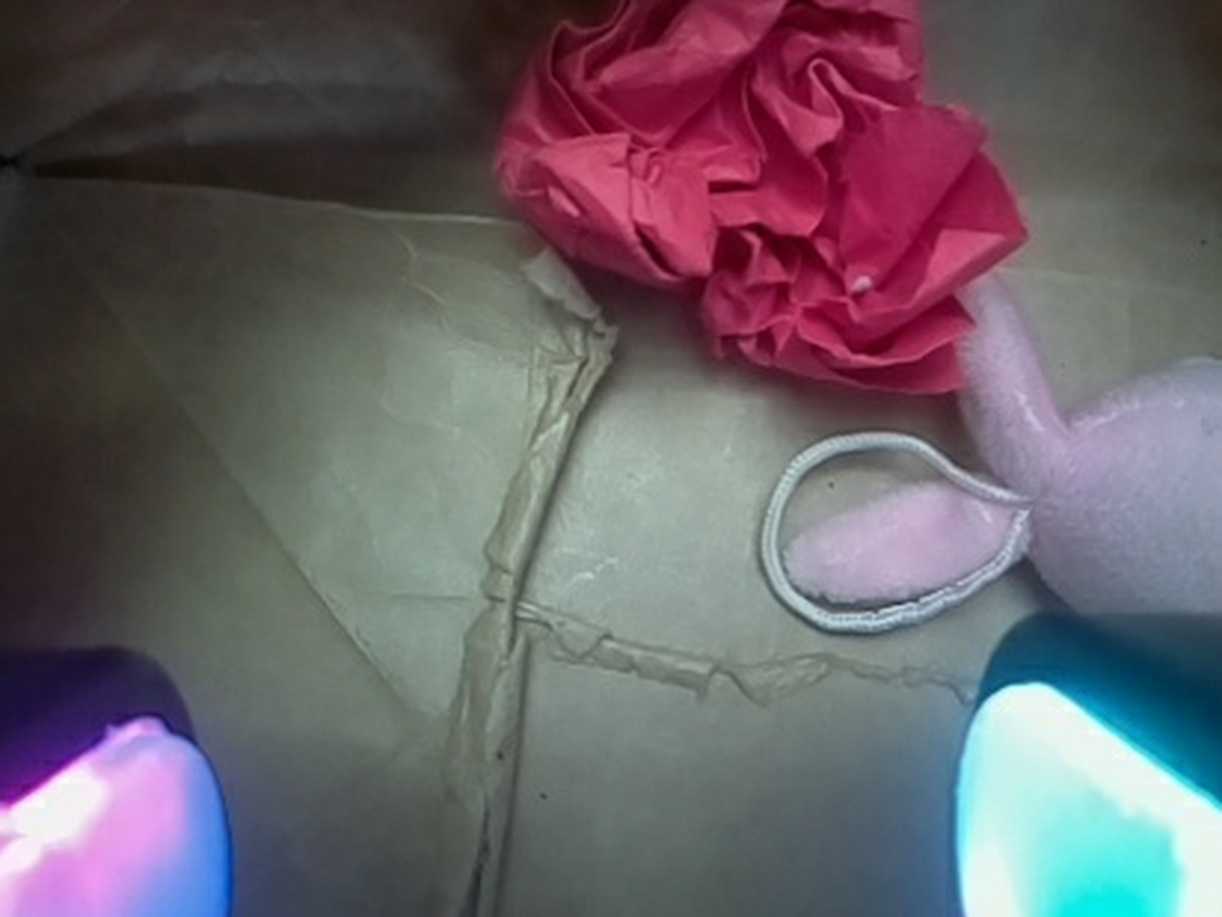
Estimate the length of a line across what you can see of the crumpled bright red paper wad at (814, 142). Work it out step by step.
True size ≈ 5.2 cm
Endpoints: (608, 12), (999, 260)
Apparent size = sqrt((999 - 608)^2 + (260 - 12)^2) = 463 px
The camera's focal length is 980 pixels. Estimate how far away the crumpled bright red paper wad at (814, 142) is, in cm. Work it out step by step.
Depth = focal length * true size / apparent size = 980 * 5.2 / 463 = 11.0 cm
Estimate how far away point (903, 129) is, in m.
0.108
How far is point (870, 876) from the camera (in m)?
0.127
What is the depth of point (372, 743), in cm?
13.1
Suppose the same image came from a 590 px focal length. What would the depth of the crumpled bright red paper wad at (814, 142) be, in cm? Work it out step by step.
Depth = focal length * true size / apparent size = 590 * 5.2 / 463 = 6.6 cm
